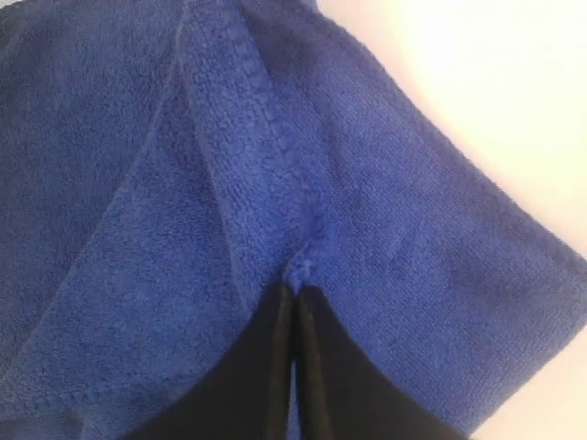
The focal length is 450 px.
Quick one: depth of point 583,137?
a) 78 millimeters
b) 146 millimeters
b)
Need the closer of point 282,416 and point 283,45 to the camera.
a) point 282,416
b) point 283,45
a)
What is the depth value of point 345,23?
a) 264 millimeters
b) 60 millimeters
c) 99 millimeters
d) 161 millimeters
d)
In the actual world, point 309,147 is how far from point 500,337?
a) 85 millimeters
b) 180 millimeters
a)
How far are point 283,45 and point 282,416 from each other?
a) 212 millimeters
b) 122 millimeters
b)
How far from the camera would you say point 500,337 is?
a) 142 millimeters
b) 69 millimeters
c) 34 millimeters
d) 17 millimeters
a)
What's the distance from my viewpoint to point 301,202?
a) 141 millimeters
b) 98 millimeters
a)
How far from the camera would you say point 309,147 is?
a) 150 millimeters
b) 247 millimeters
a)
